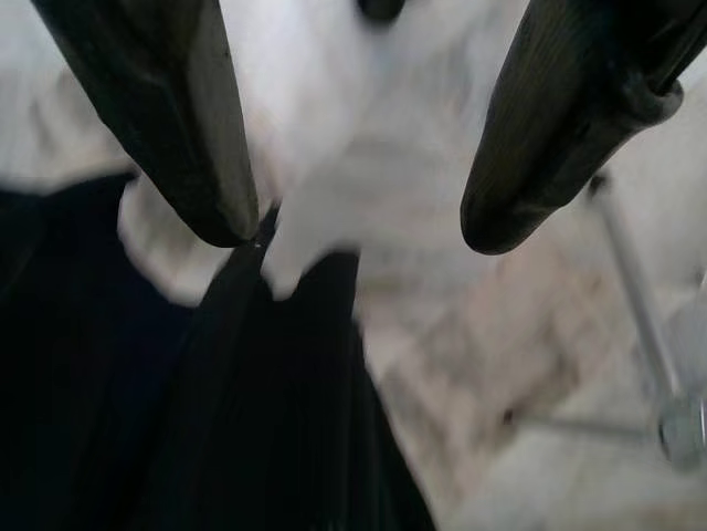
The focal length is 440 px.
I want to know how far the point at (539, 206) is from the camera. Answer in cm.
The depth is 7.5 cm.

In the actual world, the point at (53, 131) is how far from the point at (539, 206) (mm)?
About 754 mm.

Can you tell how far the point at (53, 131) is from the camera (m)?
0.630 m or so.

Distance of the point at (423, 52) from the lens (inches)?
Roughly 23.7 in.

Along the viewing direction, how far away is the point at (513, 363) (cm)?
80.0 cm from the camera.

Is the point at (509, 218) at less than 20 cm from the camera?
yep

